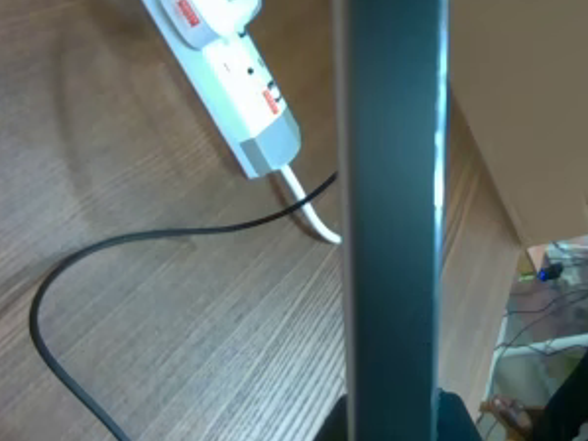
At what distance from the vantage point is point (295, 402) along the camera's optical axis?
46.7cm

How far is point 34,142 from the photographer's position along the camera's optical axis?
36.2cm

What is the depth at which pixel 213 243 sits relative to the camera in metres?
0.441

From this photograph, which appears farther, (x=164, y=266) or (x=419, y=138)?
(x=164, y=266)

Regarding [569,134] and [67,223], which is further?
[569,134]

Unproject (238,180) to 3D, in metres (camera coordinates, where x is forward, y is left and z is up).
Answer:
(0.472, 0.037, 0.029)

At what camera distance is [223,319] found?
432 millimetres

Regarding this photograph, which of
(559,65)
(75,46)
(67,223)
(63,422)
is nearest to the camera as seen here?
(63,422)

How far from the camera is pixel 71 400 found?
34.6 cm

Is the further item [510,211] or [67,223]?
[510,211]

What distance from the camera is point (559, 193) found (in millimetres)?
826

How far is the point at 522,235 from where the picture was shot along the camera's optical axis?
35.00 inches

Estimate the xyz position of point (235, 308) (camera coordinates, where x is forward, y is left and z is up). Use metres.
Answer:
(0.442, 0.037, -0.058)

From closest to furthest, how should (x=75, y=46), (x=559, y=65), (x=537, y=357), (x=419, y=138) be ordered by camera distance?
(x=419, y=138) < (x=75, y=46) < (x=559, y=65) < (x=537, y=357)

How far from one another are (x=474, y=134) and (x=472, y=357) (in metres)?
0.305

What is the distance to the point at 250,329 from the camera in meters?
0.449

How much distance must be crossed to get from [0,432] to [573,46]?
0.678m

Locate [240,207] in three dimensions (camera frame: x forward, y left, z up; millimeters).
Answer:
(468, 35, 9)

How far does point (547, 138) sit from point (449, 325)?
0.988 feet

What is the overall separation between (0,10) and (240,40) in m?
0.160

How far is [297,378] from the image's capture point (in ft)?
1.554

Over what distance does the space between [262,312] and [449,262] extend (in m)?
0.308

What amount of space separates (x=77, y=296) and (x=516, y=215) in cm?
67.2
